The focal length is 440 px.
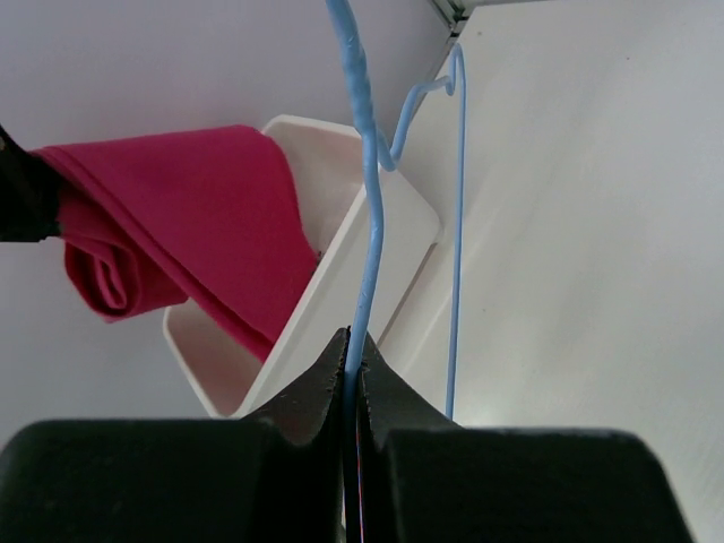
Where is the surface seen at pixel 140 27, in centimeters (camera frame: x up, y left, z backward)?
(28.4, 25.3, -50.2)

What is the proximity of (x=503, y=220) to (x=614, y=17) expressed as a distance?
0.267 m

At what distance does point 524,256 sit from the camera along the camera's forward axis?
0.482 metres

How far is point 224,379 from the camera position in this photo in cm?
55.6

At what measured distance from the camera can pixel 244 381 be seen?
1.886 ft

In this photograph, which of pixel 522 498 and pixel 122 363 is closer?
pixel 522 498

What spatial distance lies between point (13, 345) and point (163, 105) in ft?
1.161

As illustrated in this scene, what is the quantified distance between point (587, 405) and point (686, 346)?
0.093 m

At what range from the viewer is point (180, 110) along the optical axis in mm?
560

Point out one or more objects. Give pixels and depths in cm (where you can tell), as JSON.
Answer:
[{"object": "trousers", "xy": [192, 226], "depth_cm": 45.1}, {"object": "basket", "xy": [389, 249]}]

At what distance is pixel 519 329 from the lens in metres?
0.457

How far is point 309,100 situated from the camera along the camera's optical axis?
657 mm

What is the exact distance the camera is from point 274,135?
0.621 meters

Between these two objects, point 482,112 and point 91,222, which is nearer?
point 91,222

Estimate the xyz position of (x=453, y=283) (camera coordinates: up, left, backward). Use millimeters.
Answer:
(-10, -109, -531)

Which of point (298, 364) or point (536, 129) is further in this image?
point (536, 129)

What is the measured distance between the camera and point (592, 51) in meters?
0.511

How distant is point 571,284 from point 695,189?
0.436ft
